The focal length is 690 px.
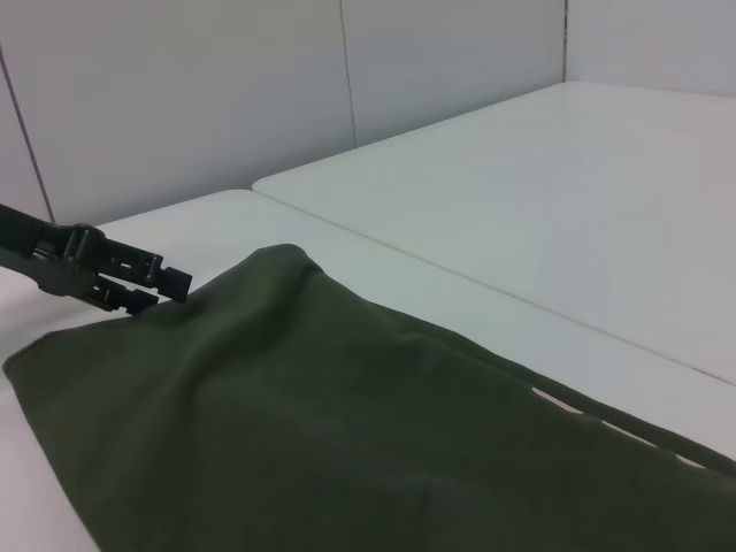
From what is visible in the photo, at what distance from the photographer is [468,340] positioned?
0.45 meters

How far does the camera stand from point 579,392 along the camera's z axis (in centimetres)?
38.5

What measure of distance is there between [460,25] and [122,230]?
0.54m

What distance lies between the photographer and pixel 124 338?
1.607 ft

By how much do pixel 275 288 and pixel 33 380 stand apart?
170 mm

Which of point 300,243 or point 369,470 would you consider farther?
point 300,243

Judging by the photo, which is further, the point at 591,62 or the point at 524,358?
the point at 591,62

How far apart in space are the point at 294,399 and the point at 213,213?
1.245 ft

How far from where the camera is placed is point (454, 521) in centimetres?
30.9

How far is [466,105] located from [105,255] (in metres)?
0.65

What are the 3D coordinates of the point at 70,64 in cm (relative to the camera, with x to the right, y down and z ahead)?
(-30.0, -21.1, 69.5)

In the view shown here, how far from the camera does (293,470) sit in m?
0.35

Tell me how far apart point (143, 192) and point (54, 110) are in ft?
0.40

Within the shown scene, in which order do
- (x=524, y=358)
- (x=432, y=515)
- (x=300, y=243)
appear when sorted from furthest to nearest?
(x=300, y=243) > (x=524, y=358) > (x=432, y=515)

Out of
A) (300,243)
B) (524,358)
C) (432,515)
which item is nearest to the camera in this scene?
(432,515)

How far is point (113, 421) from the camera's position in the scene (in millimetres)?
402

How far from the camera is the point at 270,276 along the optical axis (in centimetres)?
52.8

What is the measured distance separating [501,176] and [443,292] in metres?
0.27

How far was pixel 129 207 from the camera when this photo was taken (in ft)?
2.53

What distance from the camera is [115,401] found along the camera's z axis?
0.42 metres

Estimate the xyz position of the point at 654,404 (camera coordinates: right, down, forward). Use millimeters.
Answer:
(149, 67, 373)

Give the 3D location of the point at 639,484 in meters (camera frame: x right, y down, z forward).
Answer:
(0.120, 0.094, 0.318)

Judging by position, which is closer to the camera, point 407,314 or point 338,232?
point 407,314
